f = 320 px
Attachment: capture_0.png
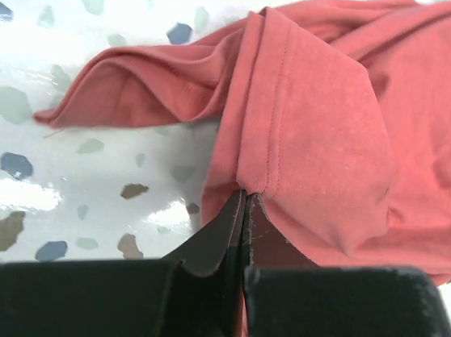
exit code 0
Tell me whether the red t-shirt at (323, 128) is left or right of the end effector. right
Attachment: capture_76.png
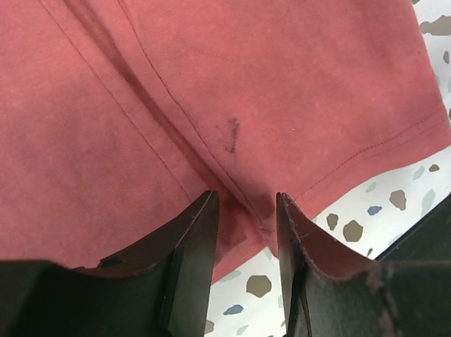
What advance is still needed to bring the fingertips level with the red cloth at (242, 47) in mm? 47
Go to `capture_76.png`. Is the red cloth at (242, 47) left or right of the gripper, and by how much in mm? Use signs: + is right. -1
